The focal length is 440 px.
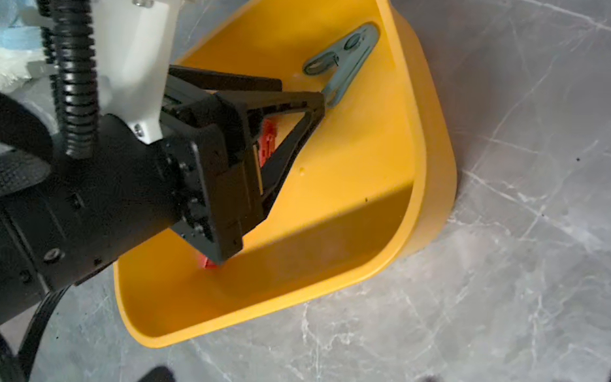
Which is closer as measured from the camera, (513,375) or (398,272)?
(513,375)

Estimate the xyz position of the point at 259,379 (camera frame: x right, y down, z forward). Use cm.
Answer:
(-2.8, 11.8, 32.5)

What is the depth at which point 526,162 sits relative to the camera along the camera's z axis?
212mm

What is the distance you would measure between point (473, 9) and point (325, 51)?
0.10m

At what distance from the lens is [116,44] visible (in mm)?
181

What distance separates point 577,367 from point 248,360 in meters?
0.22

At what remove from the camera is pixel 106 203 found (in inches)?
6.73

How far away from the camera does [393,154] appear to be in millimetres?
259

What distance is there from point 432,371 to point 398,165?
0.11 meters

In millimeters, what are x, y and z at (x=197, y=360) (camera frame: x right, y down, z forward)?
(-78, 118, 370)

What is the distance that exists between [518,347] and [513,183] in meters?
0.07

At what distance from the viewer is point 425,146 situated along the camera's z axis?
7.07 inches

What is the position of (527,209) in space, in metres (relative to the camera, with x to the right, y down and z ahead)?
(0.114, 0.009, 0.210)

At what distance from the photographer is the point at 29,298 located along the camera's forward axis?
16.1 centimetres

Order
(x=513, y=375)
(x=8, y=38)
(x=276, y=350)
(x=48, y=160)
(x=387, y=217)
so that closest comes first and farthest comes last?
(x=48, y=160) < (x=513, y=375) < (x=387, y=217) < (x=276, y=350) < (x=8, y=38)

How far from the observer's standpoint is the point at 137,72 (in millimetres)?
185

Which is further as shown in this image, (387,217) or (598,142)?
(387,217)

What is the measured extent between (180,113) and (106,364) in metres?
0.34

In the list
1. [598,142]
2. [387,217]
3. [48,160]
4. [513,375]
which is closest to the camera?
[48,160]

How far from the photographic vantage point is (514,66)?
21.8 centimetres

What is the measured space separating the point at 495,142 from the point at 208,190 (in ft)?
0.48

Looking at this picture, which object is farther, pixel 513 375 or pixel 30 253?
pixel 513 375

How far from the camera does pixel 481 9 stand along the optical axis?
0.23 metres
